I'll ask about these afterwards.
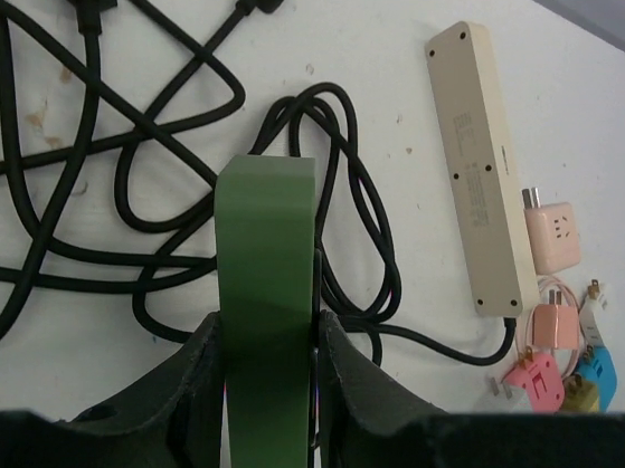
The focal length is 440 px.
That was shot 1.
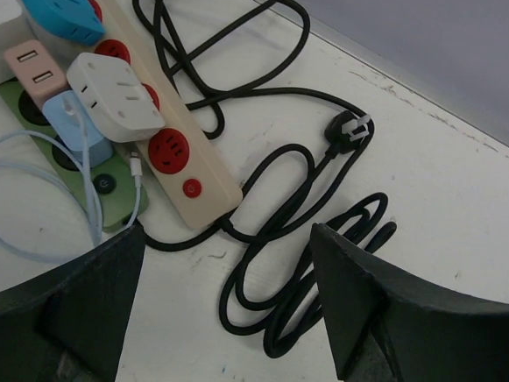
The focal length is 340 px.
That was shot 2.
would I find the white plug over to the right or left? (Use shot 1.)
Right
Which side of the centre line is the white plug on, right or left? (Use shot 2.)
Left
